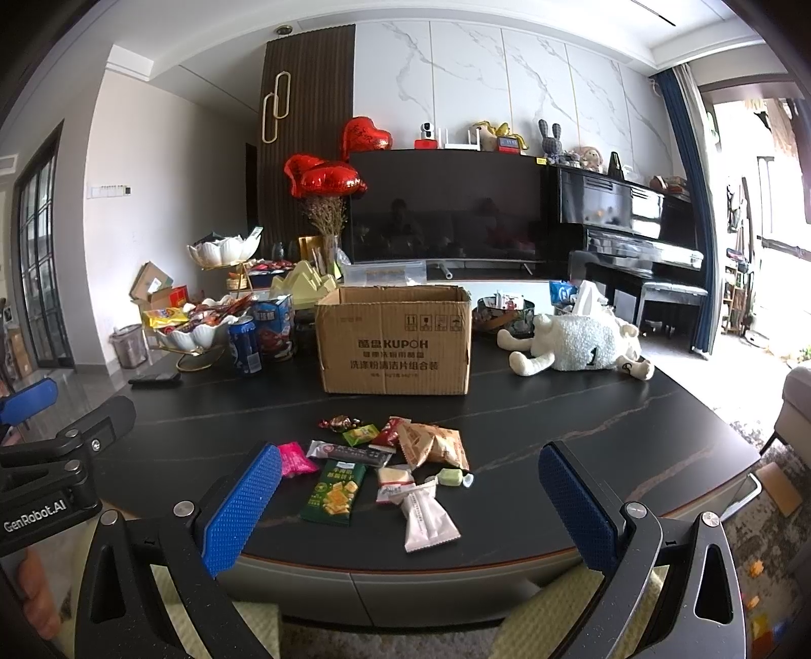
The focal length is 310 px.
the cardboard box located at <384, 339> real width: 23.4 centimetres
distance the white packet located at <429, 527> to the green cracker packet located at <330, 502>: 10.6 centimetres
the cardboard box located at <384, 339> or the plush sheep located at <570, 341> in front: the cardboard box
